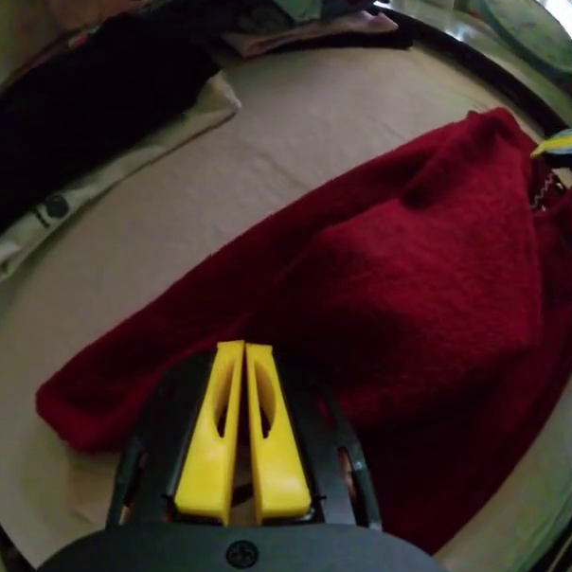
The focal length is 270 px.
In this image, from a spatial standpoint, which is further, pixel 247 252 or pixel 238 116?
pixel 238 116

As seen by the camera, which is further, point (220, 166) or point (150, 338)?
point (220, 166)

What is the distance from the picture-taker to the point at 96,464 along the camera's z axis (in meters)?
0.14

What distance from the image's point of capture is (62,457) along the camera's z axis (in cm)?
14.1

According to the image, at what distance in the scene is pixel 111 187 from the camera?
0.23 metres

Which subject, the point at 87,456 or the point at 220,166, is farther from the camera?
the point at 220,166

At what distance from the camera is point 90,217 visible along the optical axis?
0.22 m

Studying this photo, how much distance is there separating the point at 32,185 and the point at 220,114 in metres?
0.20

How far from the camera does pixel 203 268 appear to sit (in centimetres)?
17.3

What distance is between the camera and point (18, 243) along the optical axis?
17.3cm

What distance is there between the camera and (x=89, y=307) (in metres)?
0.19

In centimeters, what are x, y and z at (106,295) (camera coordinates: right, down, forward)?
(-15.0, 0.2, 19.2)

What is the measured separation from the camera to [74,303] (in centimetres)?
19.1

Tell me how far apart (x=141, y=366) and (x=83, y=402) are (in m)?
0.06

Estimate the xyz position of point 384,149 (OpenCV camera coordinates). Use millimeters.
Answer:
(98, -135, 240)

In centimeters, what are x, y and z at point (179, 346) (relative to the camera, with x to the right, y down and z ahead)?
(-7.1, 3.8, 16.3)

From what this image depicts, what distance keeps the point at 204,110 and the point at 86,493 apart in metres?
0.38

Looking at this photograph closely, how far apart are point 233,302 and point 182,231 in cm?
8.6

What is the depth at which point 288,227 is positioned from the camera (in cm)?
18.0

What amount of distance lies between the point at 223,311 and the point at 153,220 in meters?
0.12

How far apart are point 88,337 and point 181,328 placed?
0.318 feet
